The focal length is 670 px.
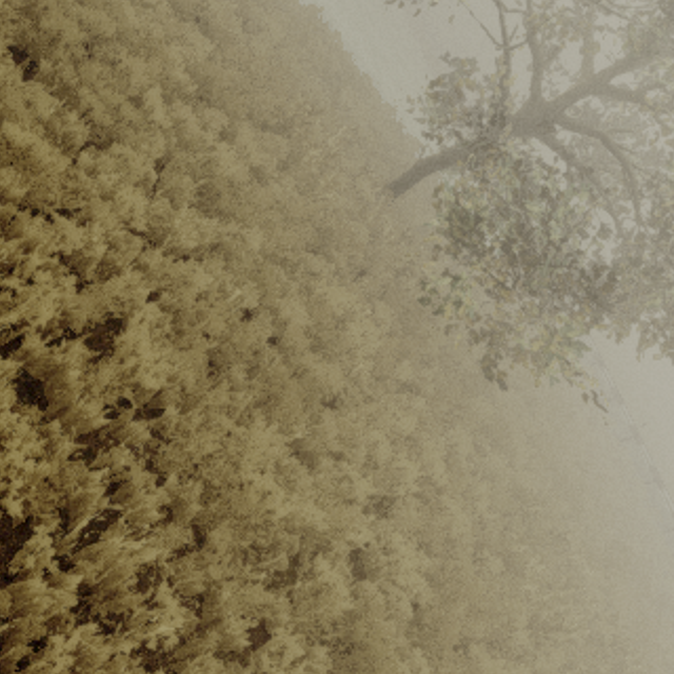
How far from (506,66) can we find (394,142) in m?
7.23

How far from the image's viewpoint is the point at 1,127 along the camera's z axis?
18.9 feet

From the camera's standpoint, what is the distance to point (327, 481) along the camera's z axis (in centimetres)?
757

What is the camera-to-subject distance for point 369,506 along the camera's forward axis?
8.81 metres

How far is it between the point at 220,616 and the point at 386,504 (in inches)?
157

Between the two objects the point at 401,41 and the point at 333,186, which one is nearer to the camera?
the point at 333,186

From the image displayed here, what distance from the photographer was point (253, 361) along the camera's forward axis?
704 centimetres

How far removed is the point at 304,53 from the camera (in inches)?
615

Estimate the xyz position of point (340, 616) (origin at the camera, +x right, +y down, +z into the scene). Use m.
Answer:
(0.01, 2.50, 6.53)

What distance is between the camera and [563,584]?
1210 centimetres

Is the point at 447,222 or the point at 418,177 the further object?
the point at 418,177

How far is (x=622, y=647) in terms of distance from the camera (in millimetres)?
13098

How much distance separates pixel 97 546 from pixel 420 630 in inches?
181

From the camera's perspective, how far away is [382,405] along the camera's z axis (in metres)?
9.83

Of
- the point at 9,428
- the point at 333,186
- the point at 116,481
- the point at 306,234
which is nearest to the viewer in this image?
the point at 9,428

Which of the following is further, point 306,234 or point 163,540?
point 306,234

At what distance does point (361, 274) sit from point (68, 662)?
959cm

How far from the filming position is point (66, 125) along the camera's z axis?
21.2 ft

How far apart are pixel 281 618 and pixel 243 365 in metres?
2.66

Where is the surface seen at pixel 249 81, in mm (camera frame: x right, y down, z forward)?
(-1519, -4444, 11128)

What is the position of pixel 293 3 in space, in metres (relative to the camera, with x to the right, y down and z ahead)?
(-1.18, -9.05, 17.20)

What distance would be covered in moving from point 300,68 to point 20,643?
13.9m

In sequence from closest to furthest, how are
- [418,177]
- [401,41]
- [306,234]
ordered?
[306,234] < [418,177] < [401,41]
